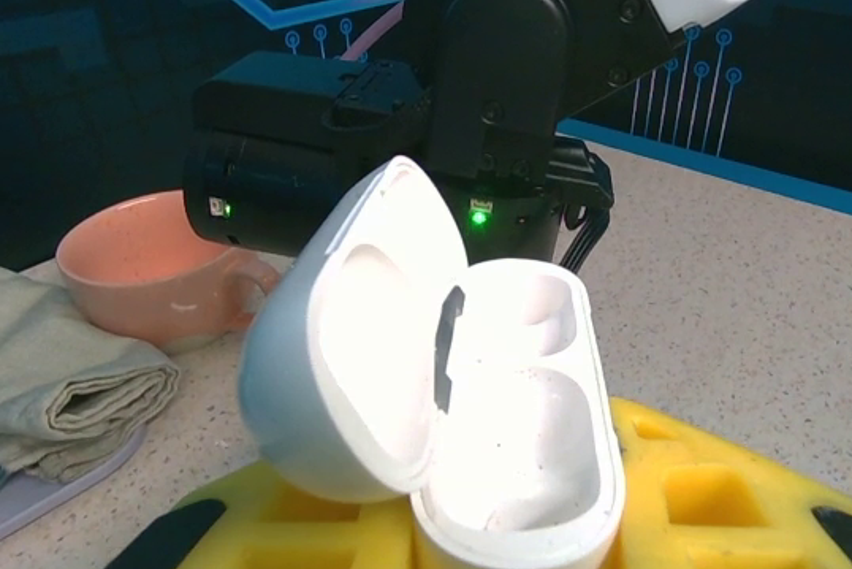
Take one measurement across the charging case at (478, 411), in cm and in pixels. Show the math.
Real size ≈ 3.9 cm
Edges: (287, 274), (620, 514)
Size in pixels = √((620 - 287)² + (514 - 274)²) = 410 px
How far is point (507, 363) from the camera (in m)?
0.077
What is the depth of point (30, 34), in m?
0.461
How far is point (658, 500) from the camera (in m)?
0.063
